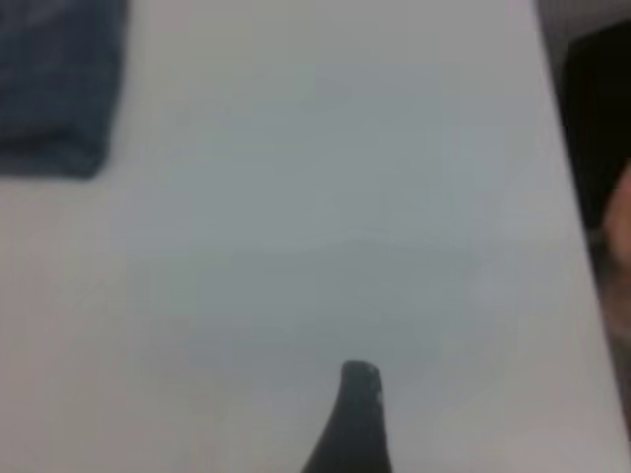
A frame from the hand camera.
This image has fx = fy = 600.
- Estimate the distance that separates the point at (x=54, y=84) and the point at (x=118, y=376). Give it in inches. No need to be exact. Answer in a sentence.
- Between the point at (x=54, y=84) and the point at (x=118, y=376), the distance is 12in.
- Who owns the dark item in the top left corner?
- The photo can't tell us that.
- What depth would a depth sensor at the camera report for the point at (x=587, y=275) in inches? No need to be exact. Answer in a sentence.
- In this image, the depth of the point at (x=587, y=275) is roughly 18in.
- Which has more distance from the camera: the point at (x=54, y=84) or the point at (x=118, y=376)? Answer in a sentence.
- Given the point at (x=118, y=376) and the point at (x=54, y=84), the farther one from the lens is the point at (x=54, y=84).
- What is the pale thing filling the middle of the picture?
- A smooth, light-coloured surface, probably a tabletop.
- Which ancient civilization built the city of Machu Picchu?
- The Inca.
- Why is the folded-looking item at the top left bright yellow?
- It isn't yellow; it's dark blue.
